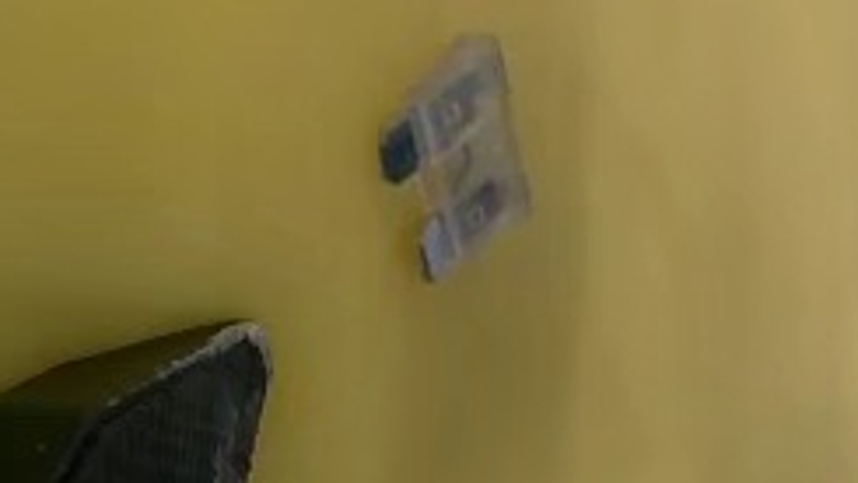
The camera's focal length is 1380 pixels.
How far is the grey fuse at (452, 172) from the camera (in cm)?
13.1
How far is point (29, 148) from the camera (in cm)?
8.4
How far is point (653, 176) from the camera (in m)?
0.18
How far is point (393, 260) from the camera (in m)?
0.12
